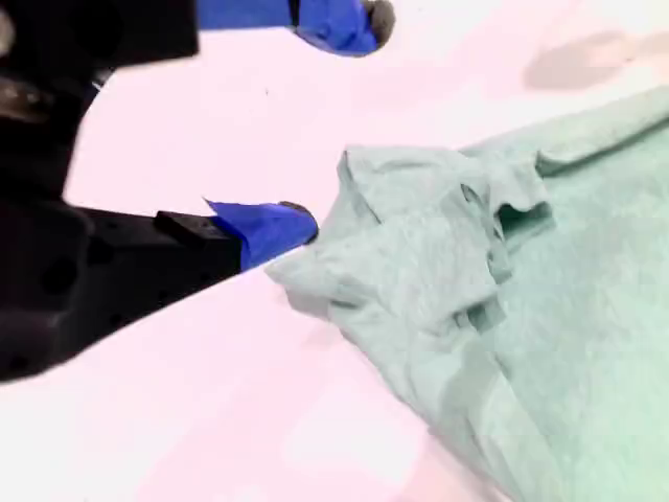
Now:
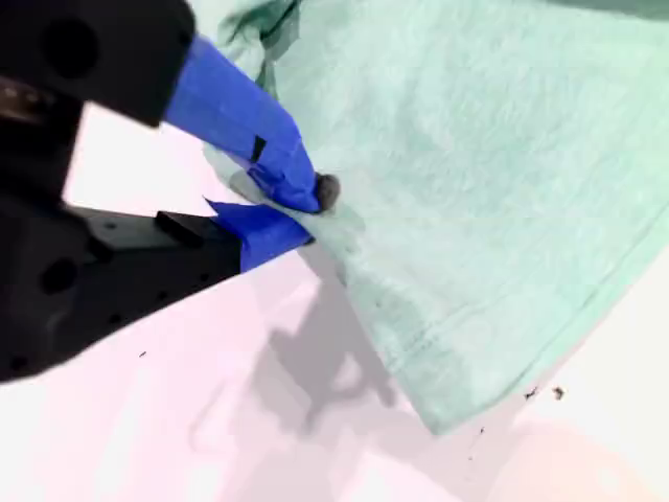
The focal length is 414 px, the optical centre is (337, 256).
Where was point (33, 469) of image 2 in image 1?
out of view
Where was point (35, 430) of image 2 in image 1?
out of view
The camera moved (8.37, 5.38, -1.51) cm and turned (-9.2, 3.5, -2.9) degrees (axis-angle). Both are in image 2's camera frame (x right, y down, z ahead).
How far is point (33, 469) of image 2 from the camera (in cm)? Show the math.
Match in image 1: out of view, so can't triangulate
Depth ≈ 21.6 cm
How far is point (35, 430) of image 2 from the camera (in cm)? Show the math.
Match in image 1: out of view, so can't triangulate
Depth ≈ 22.0 cm
